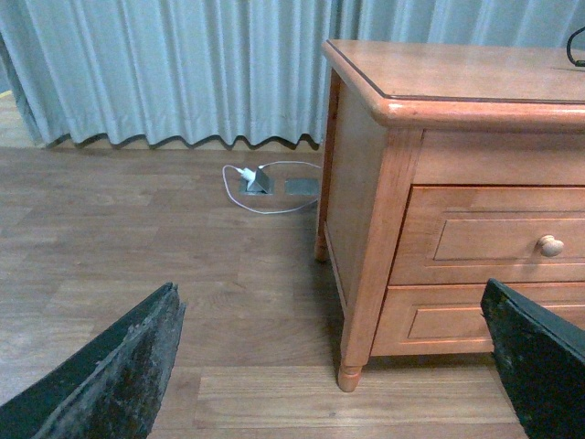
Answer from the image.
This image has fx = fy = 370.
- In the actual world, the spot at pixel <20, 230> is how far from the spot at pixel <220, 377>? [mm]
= 762
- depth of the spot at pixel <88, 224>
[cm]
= 104.5
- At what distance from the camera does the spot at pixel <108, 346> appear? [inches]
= 2.8
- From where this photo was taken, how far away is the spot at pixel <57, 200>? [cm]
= 113.4
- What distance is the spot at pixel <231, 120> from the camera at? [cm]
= 147.1
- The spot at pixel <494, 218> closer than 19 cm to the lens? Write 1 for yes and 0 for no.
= 0
